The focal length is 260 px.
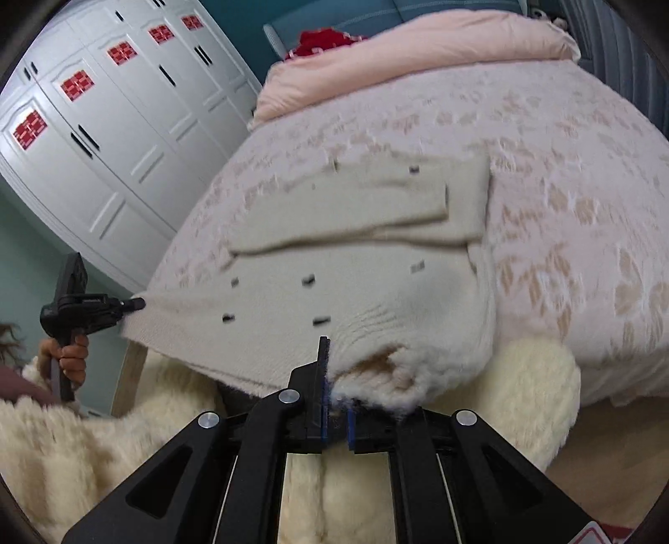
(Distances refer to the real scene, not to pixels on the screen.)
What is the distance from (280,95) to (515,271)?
4.129ft

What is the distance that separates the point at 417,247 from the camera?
32.9 cm

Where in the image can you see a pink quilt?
[418,54]

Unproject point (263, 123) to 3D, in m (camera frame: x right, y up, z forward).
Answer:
(-0.368, 0.770, 1.154)

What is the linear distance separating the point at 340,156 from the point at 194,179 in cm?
131.2

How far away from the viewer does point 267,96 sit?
42.86 inches

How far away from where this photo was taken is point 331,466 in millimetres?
238

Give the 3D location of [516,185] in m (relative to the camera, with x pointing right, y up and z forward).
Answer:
(0.299, 0.146, 0.336)

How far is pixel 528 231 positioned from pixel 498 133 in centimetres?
30.2

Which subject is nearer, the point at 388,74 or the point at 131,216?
the point at 388,74

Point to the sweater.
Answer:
[356, 272]

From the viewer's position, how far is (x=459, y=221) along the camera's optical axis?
0.313 m

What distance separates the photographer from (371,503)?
0.194 m

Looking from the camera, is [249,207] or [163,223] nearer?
[249,207]

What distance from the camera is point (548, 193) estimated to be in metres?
0.300

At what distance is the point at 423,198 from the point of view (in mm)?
370

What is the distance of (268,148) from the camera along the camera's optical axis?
88.0 centimetres

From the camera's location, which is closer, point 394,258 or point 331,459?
point 331,459

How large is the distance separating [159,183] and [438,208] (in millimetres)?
1557
